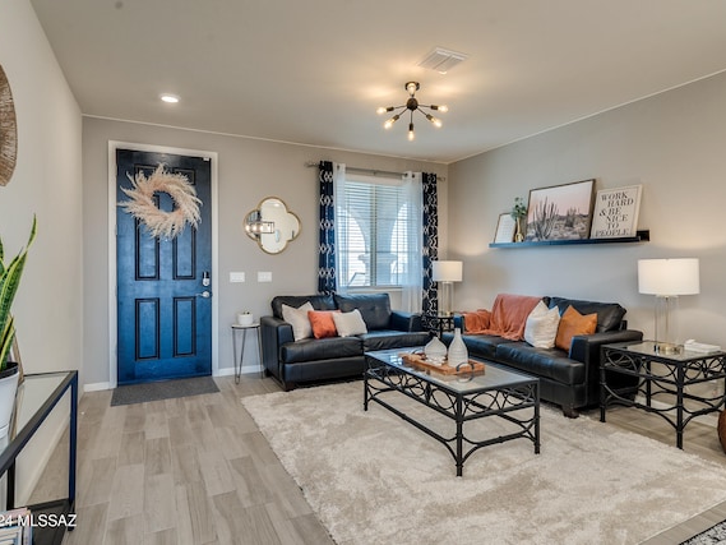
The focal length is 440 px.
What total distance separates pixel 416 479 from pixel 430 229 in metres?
4.11

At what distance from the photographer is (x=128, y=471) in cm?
271

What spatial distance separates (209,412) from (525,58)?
3.70 meters

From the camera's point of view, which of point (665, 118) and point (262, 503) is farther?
point (665, 118)

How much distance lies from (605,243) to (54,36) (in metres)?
4.62

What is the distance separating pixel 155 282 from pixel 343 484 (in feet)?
10.6

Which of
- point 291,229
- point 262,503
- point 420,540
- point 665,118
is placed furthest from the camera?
point 291,229

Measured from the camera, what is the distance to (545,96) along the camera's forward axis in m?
3.80

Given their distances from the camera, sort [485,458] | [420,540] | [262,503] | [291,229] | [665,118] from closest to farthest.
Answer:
[420,540], [262,503], [485,458], [665,118], [291,229]

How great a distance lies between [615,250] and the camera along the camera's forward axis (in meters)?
4.08

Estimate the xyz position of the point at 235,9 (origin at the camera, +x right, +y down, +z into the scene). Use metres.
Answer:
(-0.73, -1.52, 2.57)

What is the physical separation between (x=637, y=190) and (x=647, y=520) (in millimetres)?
2839

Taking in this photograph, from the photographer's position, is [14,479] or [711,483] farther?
[711,483]

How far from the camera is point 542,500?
89.7 inches

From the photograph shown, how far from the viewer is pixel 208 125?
473cm

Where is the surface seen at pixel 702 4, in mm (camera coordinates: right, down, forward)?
(1907, -1505, 2426)

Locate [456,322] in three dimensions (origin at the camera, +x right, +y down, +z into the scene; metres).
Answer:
(0.99, 0.52, 4.64)

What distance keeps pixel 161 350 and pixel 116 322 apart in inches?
20.5

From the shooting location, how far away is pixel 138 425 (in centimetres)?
348

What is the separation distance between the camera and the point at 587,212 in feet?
14.0

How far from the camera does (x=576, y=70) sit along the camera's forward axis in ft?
10.8

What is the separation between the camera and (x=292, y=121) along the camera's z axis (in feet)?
15.0
